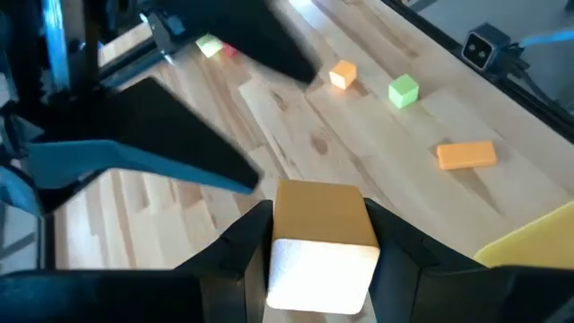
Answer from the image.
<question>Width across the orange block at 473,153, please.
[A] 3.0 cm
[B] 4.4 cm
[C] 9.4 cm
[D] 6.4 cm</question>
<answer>A</answer>
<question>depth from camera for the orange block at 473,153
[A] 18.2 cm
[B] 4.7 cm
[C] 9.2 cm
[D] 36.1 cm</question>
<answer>D</answer>
